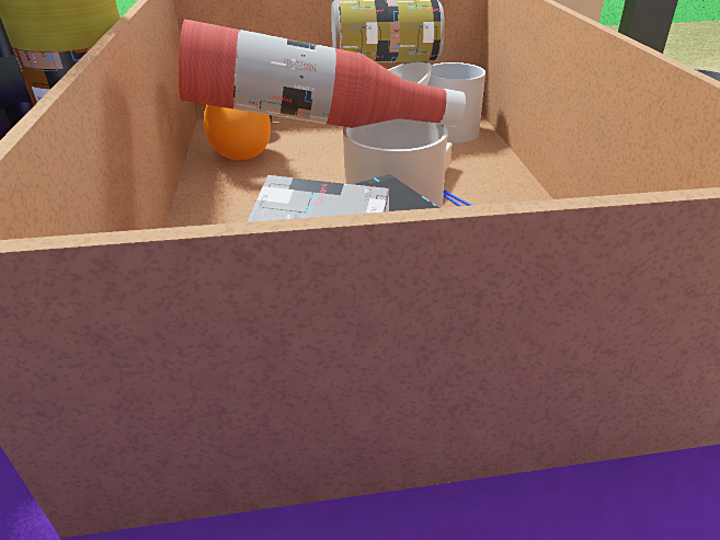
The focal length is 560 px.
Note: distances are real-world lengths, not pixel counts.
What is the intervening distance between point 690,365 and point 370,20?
0.498 meters

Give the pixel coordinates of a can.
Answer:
(389,29)

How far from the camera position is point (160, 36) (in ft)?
1.983

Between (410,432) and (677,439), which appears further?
(677,439)

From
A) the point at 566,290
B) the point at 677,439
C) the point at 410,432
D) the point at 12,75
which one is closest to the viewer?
the point at 566,290

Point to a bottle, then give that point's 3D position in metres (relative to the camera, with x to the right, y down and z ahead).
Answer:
(301, 80), at (-0.044, -0.146, 0.447)

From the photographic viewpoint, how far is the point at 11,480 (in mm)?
321

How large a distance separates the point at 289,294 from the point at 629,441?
8.64 inches

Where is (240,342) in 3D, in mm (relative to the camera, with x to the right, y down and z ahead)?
(-49, 30, 232)

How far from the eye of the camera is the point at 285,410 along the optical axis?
0.847 feet

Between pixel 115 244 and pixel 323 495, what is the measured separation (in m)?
0.176

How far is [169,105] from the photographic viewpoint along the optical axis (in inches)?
24.08

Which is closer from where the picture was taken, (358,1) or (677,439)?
(677,439)

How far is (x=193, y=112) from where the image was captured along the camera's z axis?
2.462 ft

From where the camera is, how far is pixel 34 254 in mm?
199

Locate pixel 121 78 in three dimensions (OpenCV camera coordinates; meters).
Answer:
(-0.183, -0.147, 0.452)

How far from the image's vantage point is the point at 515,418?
0.931ft

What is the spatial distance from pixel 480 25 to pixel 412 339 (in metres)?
0.627

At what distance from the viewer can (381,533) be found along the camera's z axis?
0.285m
